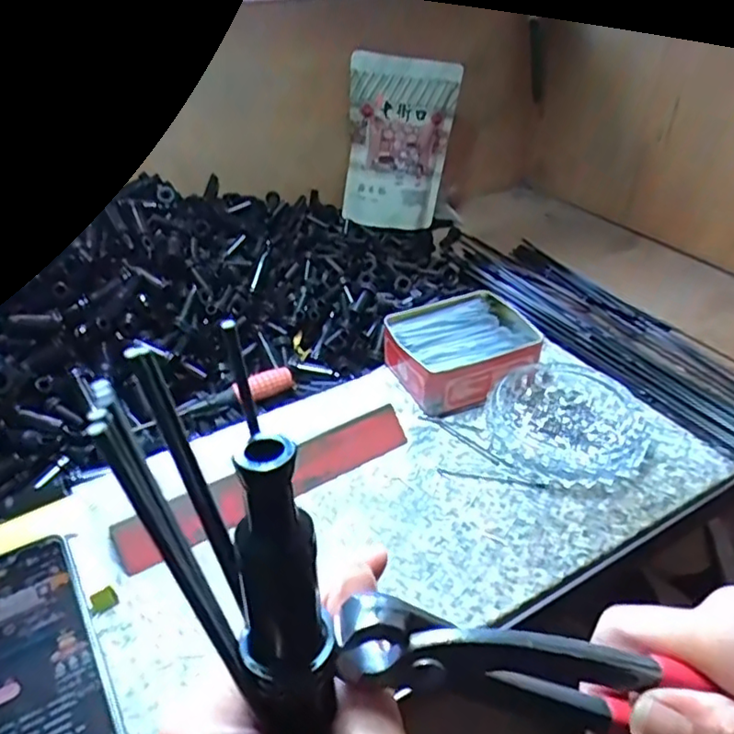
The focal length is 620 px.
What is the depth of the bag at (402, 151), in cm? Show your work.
Opposite edges: (408, 57), (383, 228)
Real size ≈ 22.8 cm
Size in pixels = √((408 − 383)² + (228 − 57)²) = 173 px
Distance from the camera = focal length × real size / size in pixels = 620 × 22.8 / 173 = 81.7 cm
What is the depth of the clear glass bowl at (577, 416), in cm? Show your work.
Opposite edges: (486, 425), (649, 425)
Real size ≈ 13.3 cm
Size in pixels = 649 − 486 = 163 px
Distance from the camera = focal length × real size / size in pixels = 620 × 13.3 / 163 = 50.6 cm
